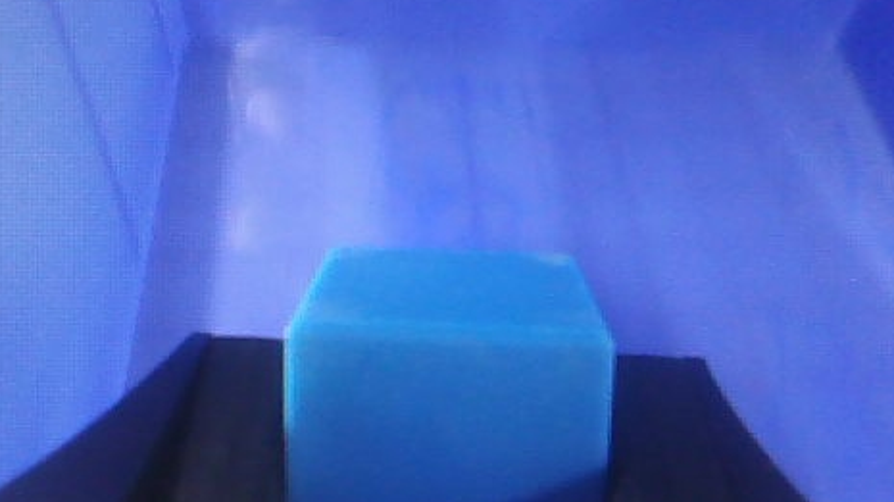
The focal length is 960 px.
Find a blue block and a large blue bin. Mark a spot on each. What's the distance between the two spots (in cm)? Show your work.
Blue block: at (448, 402), depth ≈ 9.9 cm
Large blue bin: at (173, 41), depth ≈ 40.8 cm
Offset in the image plane ≈ 14.0 cm
Depth offset = 40.8 − 9.9 = 30.9 cm
Total distance = √(offset in the image plane² + depth offset²) = √(14.0² + 30.9²) = 33.9 cm
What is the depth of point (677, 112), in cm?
41.8
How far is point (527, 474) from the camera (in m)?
0.101
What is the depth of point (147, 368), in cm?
32.6
